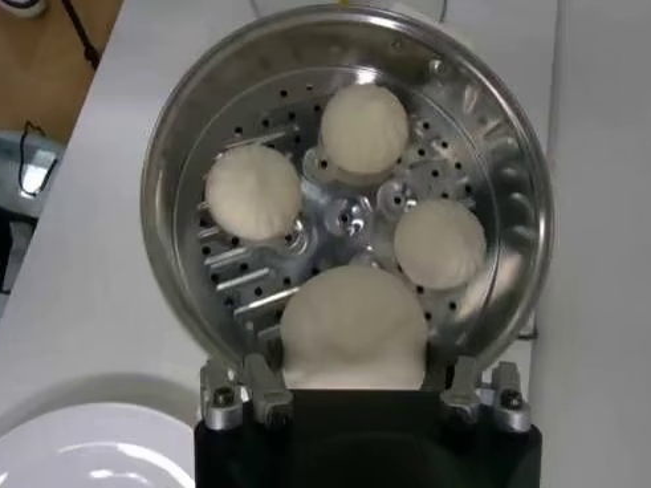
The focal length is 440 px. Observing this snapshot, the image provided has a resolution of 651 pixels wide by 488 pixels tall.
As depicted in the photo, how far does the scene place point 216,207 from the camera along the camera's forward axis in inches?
13.23

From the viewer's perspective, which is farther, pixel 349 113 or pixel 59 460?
pixel 59 460

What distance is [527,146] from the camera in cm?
32.8

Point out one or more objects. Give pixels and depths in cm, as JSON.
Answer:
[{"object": "basket", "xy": [182, 146], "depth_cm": 33.9}]

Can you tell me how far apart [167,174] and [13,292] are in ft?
0.94

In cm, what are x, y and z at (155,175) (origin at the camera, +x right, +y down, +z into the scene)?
(-11.5, -4.6, 29.9)

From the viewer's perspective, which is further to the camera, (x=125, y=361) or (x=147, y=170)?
(x=125, y=361)

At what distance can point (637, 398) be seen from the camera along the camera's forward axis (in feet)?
1.67

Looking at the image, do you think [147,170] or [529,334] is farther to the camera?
[529,334]

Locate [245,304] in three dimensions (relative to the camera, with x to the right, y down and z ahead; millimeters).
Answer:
(-63, 48, 351)

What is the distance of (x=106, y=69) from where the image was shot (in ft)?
1.78

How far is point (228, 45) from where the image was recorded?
317 mm

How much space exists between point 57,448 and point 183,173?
30.1 cm

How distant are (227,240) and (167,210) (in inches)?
2.25

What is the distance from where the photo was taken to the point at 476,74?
1.119ft

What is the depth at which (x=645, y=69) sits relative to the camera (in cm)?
62.2

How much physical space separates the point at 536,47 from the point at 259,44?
47.7cm

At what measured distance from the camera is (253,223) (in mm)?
335
